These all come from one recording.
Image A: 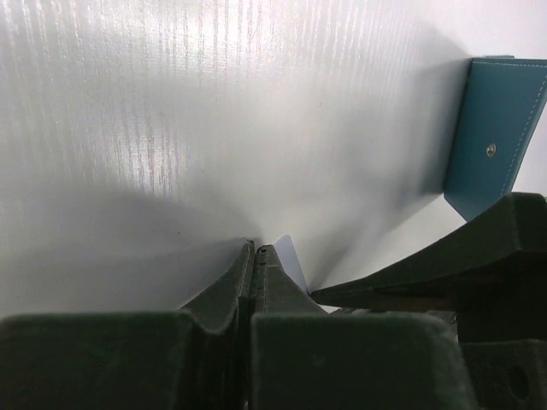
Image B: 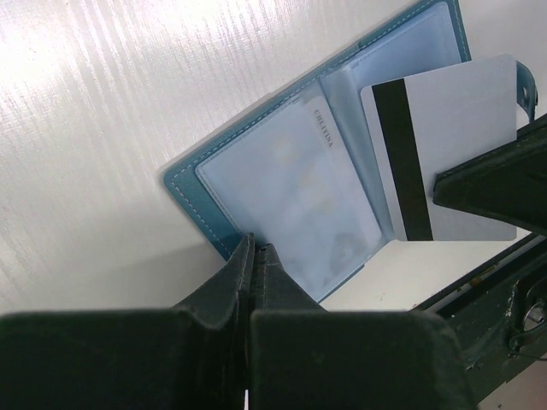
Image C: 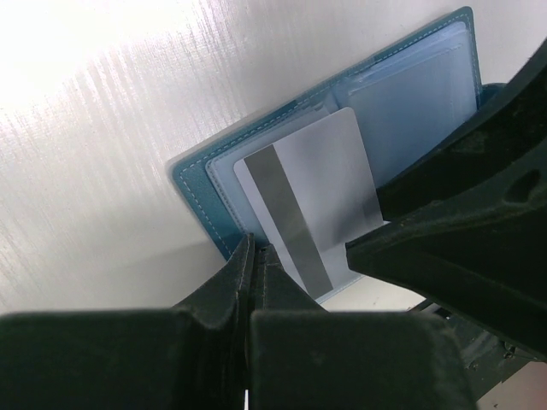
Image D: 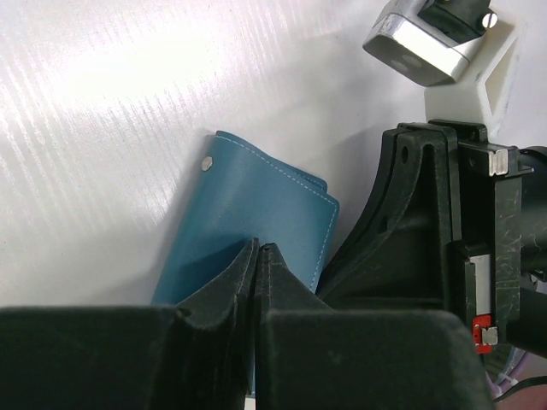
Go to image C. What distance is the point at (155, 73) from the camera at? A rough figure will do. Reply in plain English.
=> The camera is separated from the point at (155, 73) by 117 mm.
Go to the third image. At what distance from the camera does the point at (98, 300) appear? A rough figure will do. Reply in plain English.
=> The camera sees the point at (98, 300) at a depth of 133 mm.
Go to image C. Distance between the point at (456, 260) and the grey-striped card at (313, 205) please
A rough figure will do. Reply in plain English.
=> Going straight from the point at (456, 260) to the grey-striped card at (313, 205) covers 66 mm.
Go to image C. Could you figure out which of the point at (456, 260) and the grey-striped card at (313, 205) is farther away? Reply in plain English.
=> Of the point at (456, 260) and the grey-striped card at (313, 205), the more distant from the viewpoint is the grey-striped card at (313, 205).
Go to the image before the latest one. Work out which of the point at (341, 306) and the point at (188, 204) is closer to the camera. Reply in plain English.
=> Of the point at (341, 306) and the point at (188, 204), the shallower in depth is the point at (188, 204).
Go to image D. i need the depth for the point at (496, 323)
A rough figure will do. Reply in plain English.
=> The camera is separated from the point at (496, 323) by 142 mm.
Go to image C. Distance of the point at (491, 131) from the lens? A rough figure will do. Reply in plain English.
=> The distance between the lens and the point at (491, 131) is 115 mm.
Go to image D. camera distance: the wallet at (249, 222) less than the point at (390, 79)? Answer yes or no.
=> Yes
